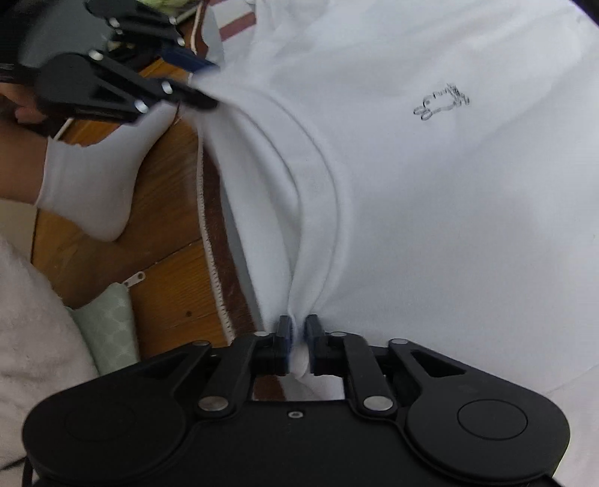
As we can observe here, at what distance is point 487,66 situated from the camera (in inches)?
5.29

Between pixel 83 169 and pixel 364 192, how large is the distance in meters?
0.249

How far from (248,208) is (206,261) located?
0.075 meters

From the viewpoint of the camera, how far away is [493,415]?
0.137 feet

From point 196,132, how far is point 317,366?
25.9 centimetres

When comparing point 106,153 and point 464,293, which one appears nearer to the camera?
point 464,293

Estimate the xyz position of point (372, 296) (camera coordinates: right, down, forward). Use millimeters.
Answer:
(40, 19, 136)

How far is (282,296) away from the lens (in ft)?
0.463

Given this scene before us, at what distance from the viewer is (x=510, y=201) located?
0.120 m

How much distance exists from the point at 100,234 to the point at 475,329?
33.0cm

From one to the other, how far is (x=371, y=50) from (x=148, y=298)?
0.292m

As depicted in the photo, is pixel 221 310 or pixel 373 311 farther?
pixel 221 310

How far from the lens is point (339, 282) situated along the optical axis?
14.0 cm

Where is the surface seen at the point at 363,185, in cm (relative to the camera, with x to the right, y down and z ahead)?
(4.0, -4.2, 14.8)

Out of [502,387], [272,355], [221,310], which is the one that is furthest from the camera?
[221,310]

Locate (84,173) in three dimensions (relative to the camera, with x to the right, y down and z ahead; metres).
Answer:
(-0.199, -0.082, 0.197)

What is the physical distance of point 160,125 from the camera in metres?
0.257

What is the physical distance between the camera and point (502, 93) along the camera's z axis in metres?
0.128

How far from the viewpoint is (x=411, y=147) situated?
0.479ft

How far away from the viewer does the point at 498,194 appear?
0.123m

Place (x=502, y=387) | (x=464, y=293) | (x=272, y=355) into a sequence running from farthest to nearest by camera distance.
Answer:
(x=464, y=293)
(x=272, y=355)
(x=502, y=387)

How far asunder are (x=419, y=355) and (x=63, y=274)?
43.4cm
